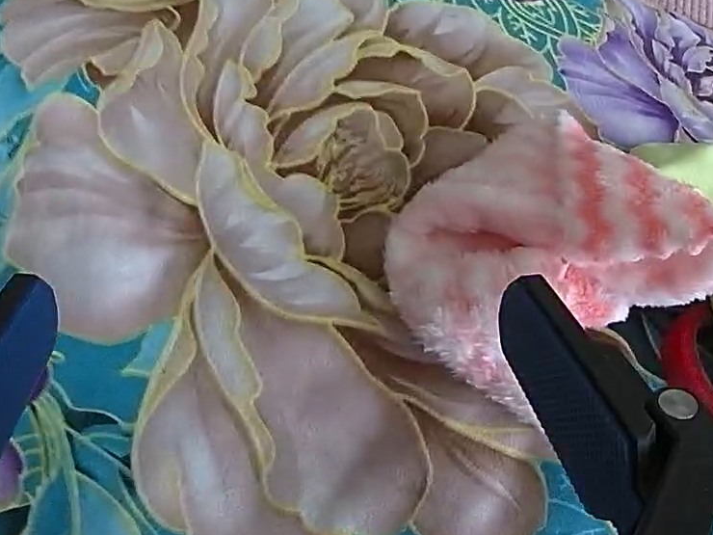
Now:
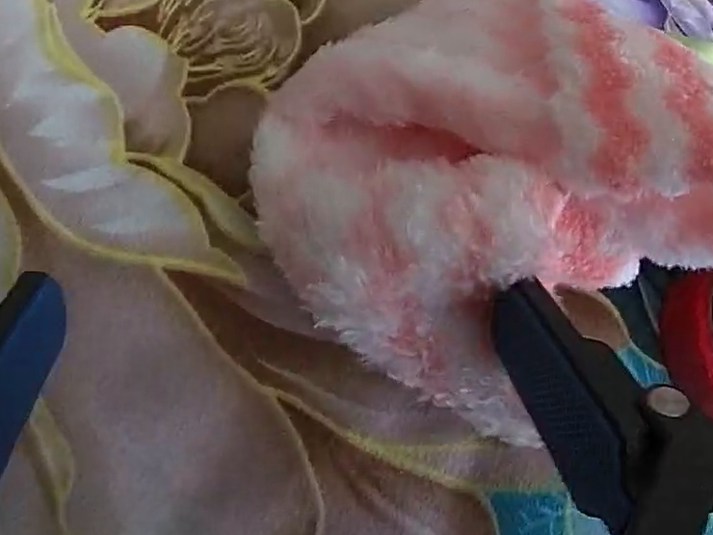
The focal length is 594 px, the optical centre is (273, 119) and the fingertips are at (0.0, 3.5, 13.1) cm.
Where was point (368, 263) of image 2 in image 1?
[453, 310]
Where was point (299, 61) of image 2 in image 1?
[410, 193]
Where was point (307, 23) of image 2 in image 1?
[414, 166]
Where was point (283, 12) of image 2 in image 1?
[398, 159]
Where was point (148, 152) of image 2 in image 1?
[319, 255]
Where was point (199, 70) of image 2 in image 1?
[347, 202]
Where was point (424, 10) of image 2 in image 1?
[488, 154]
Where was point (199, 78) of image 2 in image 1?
[347, 207]
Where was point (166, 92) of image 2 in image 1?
[327, 217]
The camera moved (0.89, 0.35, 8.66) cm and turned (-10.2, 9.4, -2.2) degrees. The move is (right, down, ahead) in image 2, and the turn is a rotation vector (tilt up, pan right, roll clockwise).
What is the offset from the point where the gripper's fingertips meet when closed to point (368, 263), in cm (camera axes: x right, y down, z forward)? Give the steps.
In image 1: (453, 310)
Lens distortion: too large to triangulate
Depth by eye ≈ 10.7 cm
Right of the camera = (x - centre x) * depth / focal length = (368 - 273) * 10.7 / 594 = 1.7 cm
Down from the camera = (y - centre y) * depth / focal length = (263 - 119) * 10.7 / 594 = 2.6 cm
From the fingertips = (right, down, depth) - fingertips = (1.7, 2.6, 10.7) - (0.0, 3.5, 13.1) = (1.7, -0.9, -2.4) cm
If I closed now, would that point be between the fingertips? maybe
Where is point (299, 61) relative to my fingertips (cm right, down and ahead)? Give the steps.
In image 1: (410, 193)
Lens distortion: too large to triangulate
Depth by eye ≈ 15.6 cm
Right of the camera = (x - centre x) * depth / focal length = (299 - 273) * 15.6 / 594 = 0.7 cm
Down from the camera = (y - centre y) * depth / focal length = (61 - 119) * 15.6 / 594 = -1.5 cm
From the fingertips = (right, down, depth) - fingertips = (0.7, -1.5, 15.6) - (0.0, 3.5, 13.1) = (0.7, -5.0, 2.5) cm
If I closed now, would that point be between the fingertips? no
